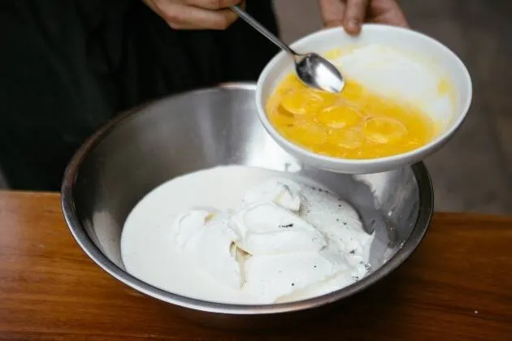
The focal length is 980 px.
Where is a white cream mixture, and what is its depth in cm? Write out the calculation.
Pixel: (245, 236)
Opposite edges: (123, 234), (370, 241)
Size in pixels = √((370 - 123)² + (241 - 234)²) = 247 px
Physical size ≈ 19.5 cm
Depth = focal length · physical size / size in pixels = 980 · 19.5 / 247 = 77.4 cm
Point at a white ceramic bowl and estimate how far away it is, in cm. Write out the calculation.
Pixel: (365, 39)
Opposite edges: (256, 99), (470, 83)
Size in pixels = √((470 - 256)² + (99 - 83)²) = 215 px
Physical size ≈ 17.6 cm
Depth = focal length · physical size / size in pixels = 980 · 17.6 / 215 = 80.2 cm
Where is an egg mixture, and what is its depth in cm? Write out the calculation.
Pixel: (362, 107)
Opposite edges: (271, 120), (446, 96)
Size in pixels = √((446 - 271)² + (120 - 96)²) = 177 px
Physical size ≈ 14.3 cm
Depth = focal length · physical size / size in pixels = 980 · 14.3 / 177 = 79.2 cm
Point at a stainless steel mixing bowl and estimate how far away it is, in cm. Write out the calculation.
Pixel: (211, 145)
Opposite edges: (71, 165), (429, 223)
Size in pixels = √((429 - 71)² + (223 - 165)²) = 363 px
Physical size ≈ 31.4 cm
Depth = focal length · physical size / size in pixels = 980 · 31.4 / 363 = 84.8 cm
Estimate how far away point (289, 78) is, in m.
0.82
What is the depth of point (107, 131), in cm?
84.2
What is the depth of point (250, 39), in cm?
101.4
